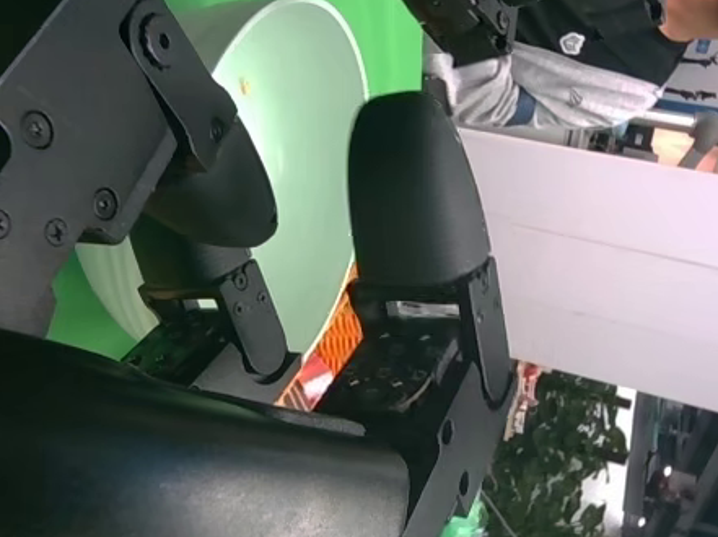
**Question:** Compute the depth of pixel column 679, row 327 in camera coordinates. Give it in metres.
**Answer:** 2.534 m.

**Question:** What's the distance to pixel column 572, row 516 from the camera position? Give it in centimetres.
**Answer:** 404.0 cm.

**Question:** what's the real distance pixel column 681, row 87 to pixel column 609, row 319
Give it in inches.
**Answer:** 111.2 in.

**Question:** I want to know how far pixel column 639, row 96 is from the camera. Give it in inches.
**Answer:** 40.5 in.

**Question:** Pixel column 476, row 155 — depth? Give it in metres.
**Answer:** 2.546 m.

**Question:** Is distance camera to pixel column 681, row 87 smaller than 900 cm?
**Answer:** Yes.

